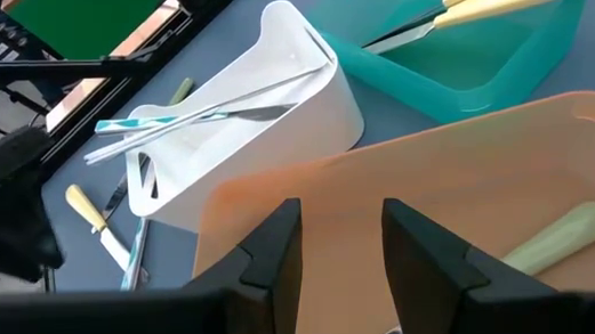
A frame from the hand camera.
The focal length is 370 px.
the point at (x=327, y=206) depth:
11.5 inches
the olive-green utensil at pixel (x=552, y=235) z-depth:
8.2 inches
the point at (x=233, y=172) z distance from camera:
10.7 inches
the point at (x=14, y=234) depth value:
10.9 inches
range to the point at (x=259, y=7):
19.7 inches
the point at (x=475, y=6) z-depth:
9.3 inches
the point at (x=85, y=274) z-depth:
15.9 inches
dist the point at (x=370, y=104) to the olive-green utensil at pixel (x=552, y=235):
7.1 inches
